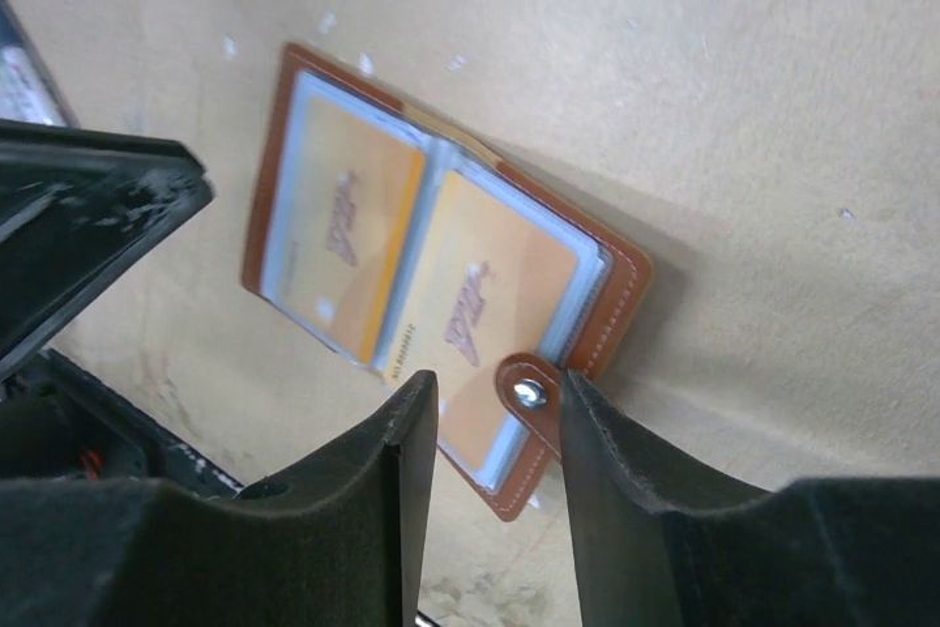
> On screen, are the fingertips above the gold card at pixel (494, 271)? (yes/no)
No.
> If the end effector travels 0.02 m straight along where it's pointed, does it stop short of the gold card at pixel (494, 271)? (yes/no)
Yes
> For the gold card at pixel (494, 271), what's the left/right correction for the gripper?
For the gold card at pixel (494, 271): 0.001 m left.
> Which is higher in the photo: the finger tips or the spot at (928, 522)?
The finger tips are higher in the photo.
